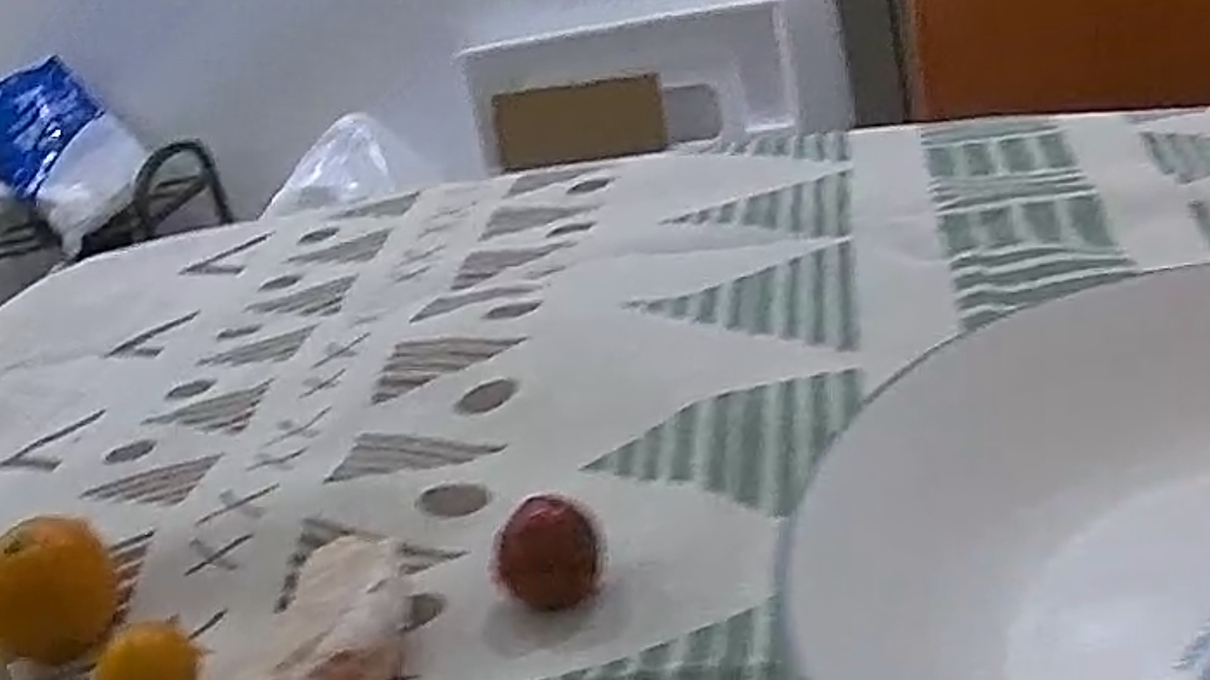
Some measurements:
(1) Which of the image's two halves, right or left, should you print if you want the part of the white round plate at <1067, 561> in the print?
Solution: right
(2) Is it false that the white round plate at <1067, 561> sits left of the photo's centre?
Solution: yes
